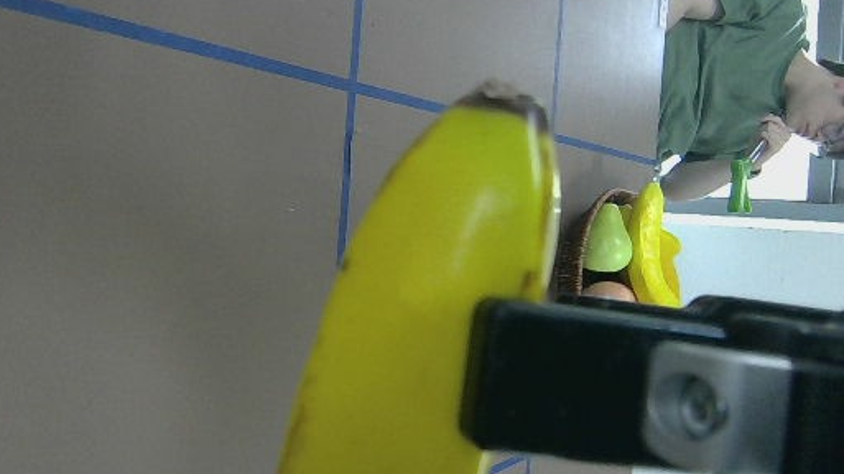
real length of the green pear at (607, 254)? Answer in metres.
0.087 m
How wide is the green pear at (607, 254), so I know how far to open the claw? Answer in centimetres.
5.4 cm
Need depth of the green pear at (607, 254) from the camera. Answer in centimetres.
95.9 cm
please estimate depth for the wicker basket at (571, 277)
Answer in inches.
38.1 in
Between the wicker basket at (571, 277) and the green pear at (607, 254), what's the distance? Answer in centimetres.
5.3 cm
